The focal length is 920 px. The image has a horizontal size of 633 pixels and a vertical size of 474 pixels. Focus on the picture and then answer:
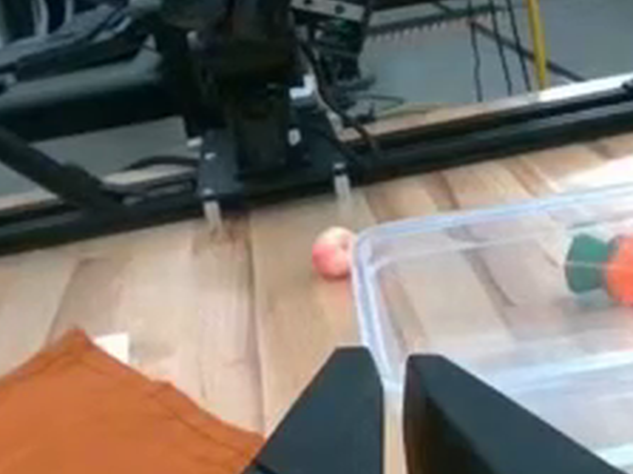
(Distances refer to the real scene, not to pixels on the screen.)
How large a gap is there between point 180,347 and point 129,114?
23.50 inches

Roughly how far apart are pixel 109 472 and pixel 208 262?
0.256 metres

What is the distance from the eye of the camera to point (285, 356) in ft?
1.697

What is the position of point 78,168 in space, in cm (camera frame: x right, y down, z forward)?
(-19.9, -5.7, 76.2)

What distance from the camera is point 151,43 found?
1.129 m

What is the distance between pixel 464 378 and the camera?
9.6 centimetres

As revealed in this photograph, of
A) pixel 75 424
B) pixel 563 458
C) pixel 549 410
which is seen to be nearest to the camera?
pixel 563 458

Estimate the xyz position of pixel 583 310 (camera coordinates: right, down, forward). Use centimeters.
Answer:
(14.5, 4.0, 50.7)

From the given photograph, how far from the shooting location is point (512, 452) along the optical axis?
79 mm

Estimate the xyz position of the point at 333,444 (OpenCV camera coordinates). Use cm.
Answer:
(0.1, 1.8, 7.9)

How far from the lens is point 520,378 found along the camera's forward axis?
0.341m

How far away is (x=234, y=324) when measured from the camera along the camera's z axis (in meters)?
0.568

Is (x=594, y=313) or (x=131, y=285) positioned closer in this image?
(x=594, y=313)

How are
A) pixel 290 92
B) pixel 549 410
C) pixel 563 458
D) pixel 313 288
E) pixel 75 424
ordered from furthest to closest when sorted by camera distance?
pixel 290 92
pixel 313 288
pixel 75 424
pixel 549 410
pixel 563 458

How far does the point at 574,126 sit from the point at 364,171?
0.595ft

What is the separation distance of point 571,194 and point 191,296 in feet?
0.852

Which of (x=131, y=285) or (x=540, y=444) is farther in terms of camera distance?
(x=131, y=285)

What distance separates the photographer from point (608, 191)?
0.487m

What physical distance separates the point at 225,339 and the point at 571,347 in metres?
0.199

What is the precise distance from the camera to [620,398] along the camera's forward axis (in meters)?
0.351

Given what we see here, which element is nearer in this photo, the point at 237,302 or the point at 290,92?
the point at 237,302

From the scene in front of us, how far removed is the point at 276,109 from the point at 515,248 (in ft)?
0.959

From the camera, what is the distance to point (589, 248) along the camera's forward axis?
504mm
